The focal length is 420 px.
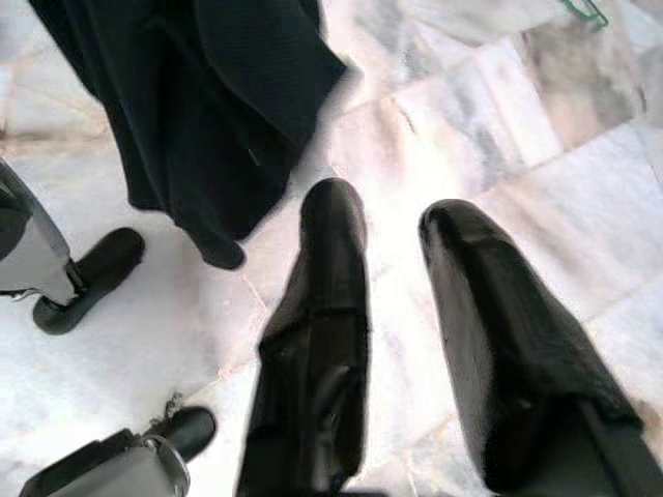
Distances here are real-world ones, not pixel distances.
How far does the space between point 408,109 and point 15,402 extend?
81.9 centimetres

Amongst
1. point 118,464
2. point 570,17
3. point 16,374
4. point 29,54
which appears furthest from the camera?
point 570,17

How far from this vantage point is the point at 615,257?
859mm

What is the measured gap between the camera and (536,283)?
0.220 feet

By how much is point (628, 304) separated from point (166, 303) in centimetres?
86.7

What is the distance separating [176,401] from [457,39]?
2.964ft

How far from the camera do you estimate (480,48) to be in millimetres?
931

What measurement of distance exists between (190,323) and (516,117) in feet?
2.530

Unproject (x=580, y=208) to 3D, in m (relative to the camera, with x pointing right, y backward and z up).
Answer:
(0.511, -0.872, 0.072)

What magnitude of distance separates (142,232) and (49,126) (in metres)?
0.237

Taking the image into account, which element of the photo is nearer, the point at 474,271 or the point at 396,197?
the point at 474,271

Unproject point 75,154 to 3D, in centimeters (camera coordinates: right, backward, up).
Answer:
(-42.7, -68.4, 14.6)

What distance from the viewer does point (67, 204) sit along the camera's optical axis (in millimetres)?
662

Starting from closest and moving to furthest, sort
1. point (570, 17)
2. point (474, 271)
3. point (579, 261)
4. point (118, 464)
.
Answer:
1. point (474, 271)
2. point (118, 464)
3. point (579, 261)
4. point (570, 17)

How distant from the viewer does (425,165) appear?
32.28 inches

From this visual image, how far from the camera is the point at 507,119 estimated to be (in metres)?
0.893

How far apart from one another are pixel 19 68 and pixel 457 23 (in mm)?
862

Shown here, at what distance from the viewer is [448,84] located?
0.886 meters

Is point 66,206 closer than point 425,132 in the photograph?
Yes

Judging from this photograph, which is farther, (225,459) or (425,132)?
(425,132)

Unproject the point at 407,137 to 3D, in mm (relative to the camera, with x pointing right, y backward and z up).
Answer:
(144, -829, 210)

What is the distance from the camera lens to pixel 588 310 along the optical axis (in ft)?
2.668

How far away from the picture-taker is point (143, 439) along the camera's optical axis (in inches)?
12.71
